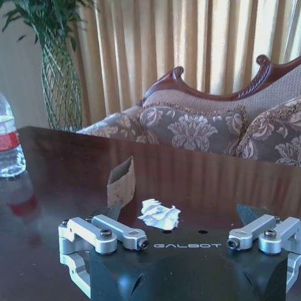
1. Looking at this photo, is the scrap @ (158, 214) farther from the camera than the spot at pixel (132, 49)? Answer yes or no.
no
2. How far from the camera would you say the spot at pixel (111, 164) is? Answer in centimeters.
55.5
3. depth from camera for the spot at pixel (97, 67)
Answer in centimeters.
266.0
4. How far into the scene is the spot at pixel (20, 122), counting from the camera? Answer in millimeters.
2664
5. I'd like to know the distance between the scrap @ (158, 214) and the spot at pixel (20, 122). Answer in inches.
107.0
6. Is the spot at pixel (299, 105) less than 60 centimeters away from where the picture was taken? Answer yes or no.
no
